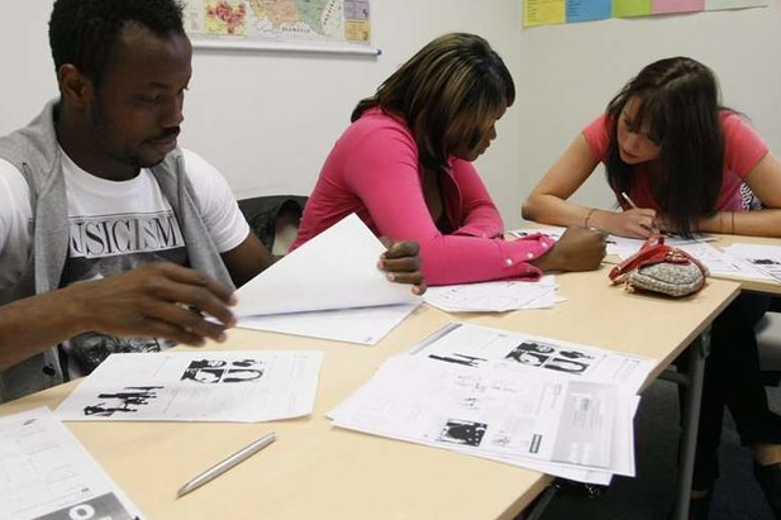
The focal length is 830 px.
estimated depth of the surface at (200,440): 110 cm.
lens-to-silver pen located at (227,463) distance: 105 cm.
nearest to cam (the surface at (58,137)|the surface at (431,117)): The surface at (58,137).
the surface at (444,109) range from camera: 176 cm.
